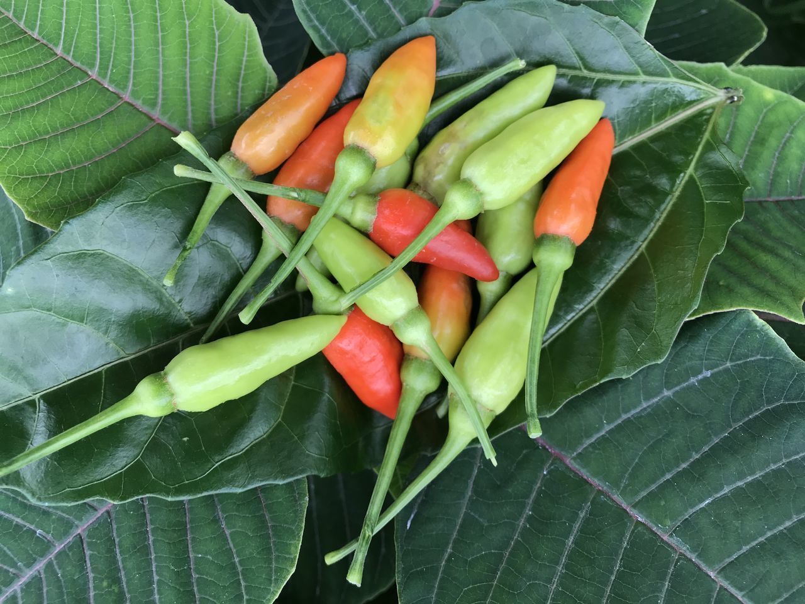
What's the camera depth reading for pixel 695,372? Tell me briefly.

Depth: 20.0 cm.

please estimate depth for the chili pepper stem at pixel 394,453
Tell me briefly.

17.8 cm from the camera.

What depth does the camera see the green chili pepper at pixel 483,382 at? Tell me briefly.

Close to 17.9 cm.

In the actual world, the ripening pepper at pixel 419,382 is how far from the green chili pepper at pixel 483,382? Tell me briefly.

1.2 cm

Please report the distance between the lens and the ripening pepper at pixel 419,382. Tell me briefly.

The depth is 18.2 cm.

